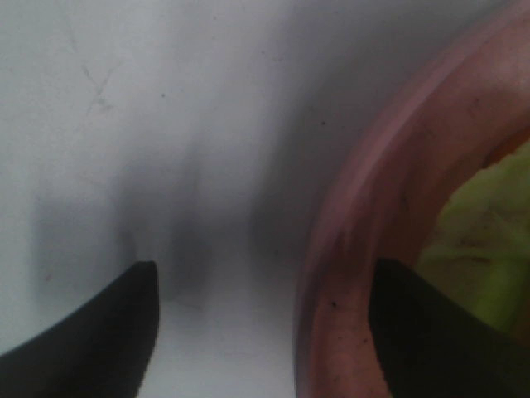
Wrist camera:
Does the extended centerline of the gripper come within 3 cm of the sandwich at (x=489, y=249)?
no
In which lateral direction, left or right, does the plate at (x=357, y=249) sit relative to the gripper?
right
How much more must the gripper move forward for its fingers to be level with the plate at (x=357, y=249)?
approx. 1.2 cm
